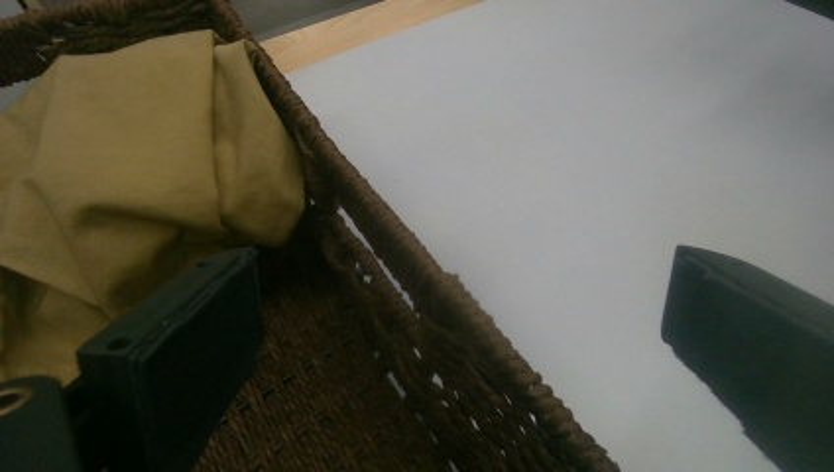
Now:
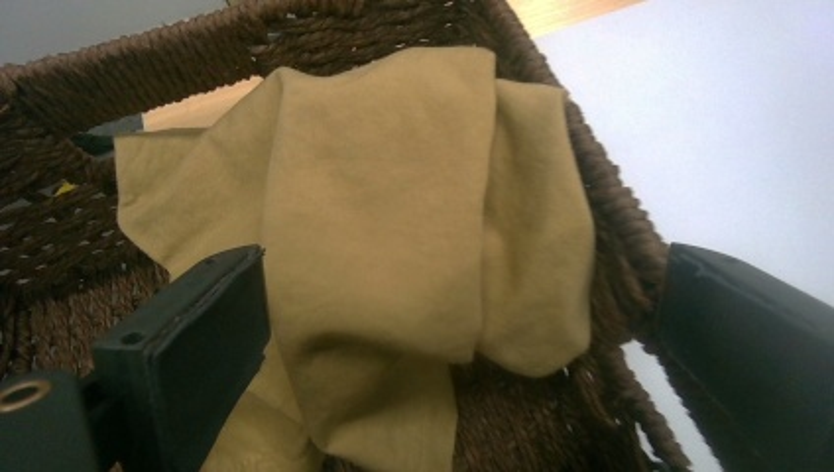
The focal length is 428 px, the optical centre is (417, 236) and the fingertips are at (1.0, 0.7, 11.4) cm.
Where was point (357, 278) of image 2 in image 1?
[114, 168]
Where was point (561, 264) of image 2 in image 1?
[261, 144]
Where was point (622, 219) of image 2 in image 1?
[302, 120]
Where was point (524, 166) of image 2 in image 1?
[230, 90]
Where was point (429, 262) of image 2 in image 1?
[170, 156]
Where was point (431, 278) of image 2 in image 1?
[172, 164]
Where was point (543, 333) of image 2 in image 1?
[266, 198]
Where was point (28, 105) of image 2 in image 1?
out of view
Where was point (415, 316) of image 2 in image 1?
[161, 188]
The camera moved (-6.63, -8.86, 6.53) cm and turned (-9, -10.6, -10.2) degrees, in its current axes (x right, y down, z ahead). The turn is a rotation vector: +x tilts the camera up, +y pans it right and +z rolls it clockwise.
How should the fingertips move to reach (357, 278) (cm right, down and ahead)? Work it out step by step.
Match in image 1: (114, 168)
Lens distortion: small
With the camera's turn undone = (114, 168) rotated by (9, 10.6, 10.2) degrees = (230, 64)
Disparity in y = 64 - 278 = -214 px
Pixels from centre = 64 - 236 = -172 px
Depth = (focal length · move down - pixels from centre · move ahead) / disparity = (428 · (-8.86) - (-172) · 6.53) / (-214) = (-3792.08 - (-1123.16)) / (-214) = -2668.92 / (-214) = 12.5 cm
Right of the camera = (x - centre x) · depth / focal length = (357 - 417) · 12.5 / 428 = -1.8 cm
Down from the camera = (y - centre y) · depth / focal length = (278 - 236) · 12.5 / 428 = 1.2 cm
From the fingertips = (right, down, depth) - fingertips = (-1.8, 1.2, 12.5) - (1.0, 0.7, 11.4) = (-2.8, 0.5, 1.1) cm
Between the fingers? maybe
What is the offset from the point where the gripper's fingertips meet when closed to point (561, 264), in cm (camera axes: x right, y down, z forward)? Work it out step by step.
Match in image 1: (261, 144)
Lens distortion: small
With the camera's turn undone = (261, 144) rotated by (9, 10.6, 10.2) degrees = (365, 57)
Disparity in y = 57 - 264 = -207 px
Pixels from centre = 57 - 236 = -179 px
Depth = (focal length · move down - pixels from centre · move ahead) / disparity = (428 · (-8.86) - (-179) · 6.53) / (-207) = (-3792.08 - (-1168.87)) / (-207) = -2623.21 / (-207) = 12.7 cm
Right of the camera = (x - centre x) · depth / focal length = (561 - 417) · 12.7 / 428 = 4.3 cm
Down from the camera = (y - centre y) · depth / focal length = (264 - 236) · 12.7 / 428 = 0.8 cm
From the fingertips = (right, down, depth) - fingertips = (4.3, 0.8, 12.7) - (1.0, 0.7, 11.4) = (3.3, 0.1, 1.3) cm
Between the fingers? maybe
